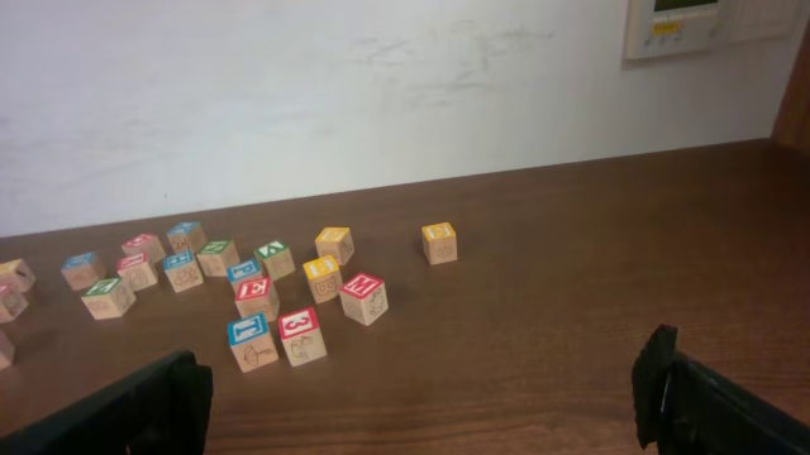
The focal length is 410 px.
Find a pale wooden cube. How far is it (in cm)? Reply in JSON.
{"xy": [108, 297], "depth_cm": 41.1}
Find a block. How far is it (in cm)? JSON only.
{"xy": [251, 343], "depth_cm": 32.3}
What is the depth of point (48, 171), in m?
0.600
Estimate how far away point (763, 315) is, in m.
0.317
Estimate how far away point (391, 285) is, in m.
0.411
